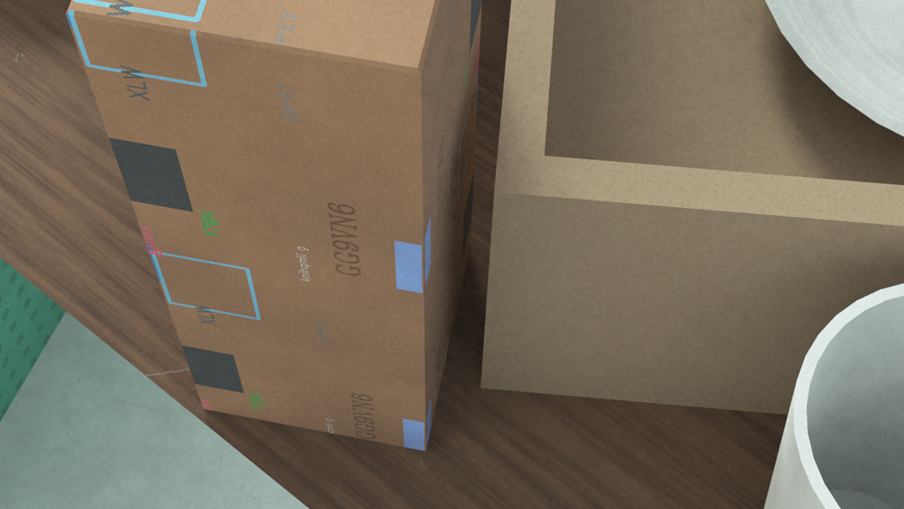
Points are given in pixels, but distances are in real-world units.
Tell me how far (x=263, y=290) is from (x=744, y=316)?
131mm

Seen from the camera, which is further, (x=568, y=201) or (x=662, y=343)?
(x=662, y=343)

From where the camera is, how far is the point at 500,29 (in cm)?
53.7

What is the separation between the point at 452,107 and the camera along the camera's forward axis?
1.167 feet

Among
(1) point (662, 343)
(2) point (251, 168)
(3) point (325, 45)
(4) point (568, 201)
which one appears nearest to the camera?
(3) point (325, 45)

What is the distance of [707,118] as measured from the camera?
0.517 meters

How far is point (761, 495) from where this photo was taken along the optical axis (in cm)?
45.7

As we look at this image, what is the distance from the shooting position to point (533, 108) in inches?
14.88

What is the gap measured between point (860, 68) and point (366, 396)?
205 millimetres

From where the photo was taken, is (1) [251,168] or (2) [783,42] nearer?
(1) [251,168]

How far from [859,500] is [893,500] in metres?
0.010

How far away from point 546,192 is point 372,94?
82 millimetres

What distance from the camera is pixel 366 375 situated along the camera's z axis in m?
0.418

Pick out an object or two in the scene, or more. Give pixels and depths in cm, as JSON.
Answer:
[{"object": "box", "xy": [299, 194], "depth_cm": 33.6}]

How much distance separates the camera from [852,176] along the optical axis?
50.7 centimetres

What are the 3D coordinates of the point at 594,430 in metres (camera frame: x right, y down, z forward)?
(0.044, 0.054, 0.466)

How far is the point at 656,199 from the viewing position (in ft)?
1.201

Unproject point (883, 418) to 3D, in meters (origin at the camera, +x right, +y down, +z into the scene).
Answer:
(0.118, 0.045, 0.416)
